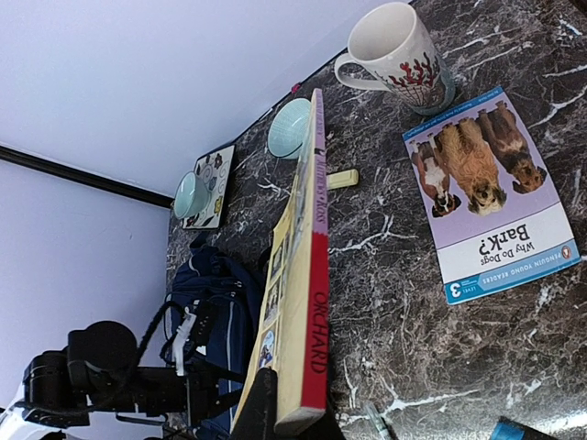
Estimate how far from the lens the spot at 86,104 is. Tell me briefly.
Along the camera's viewing axis, the spot at 86,104 is 619 millimetres out.
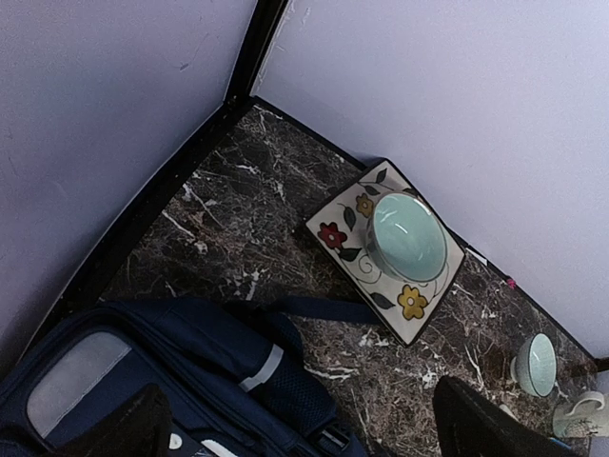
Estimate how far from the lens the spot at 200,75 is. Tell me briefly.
Along the camera's viewing axis, the spot at 200,75 is 354 millimetres out.
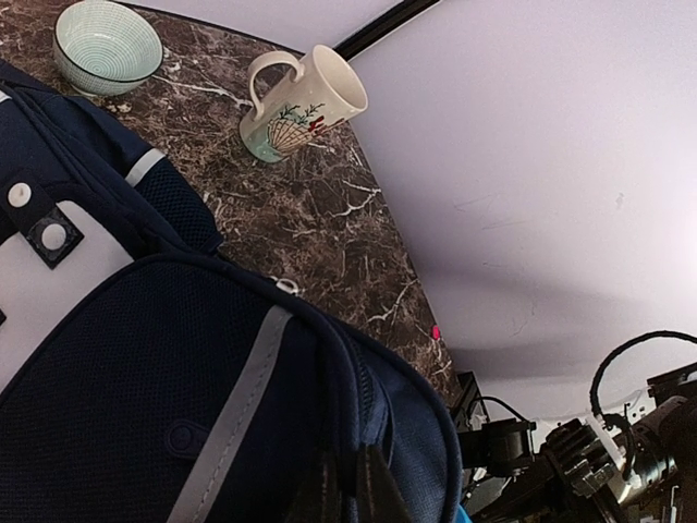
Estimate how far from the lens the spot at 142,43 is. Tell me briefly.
Along the camera's viewing axis, the spot at 142,43 is 289 millimetres out.
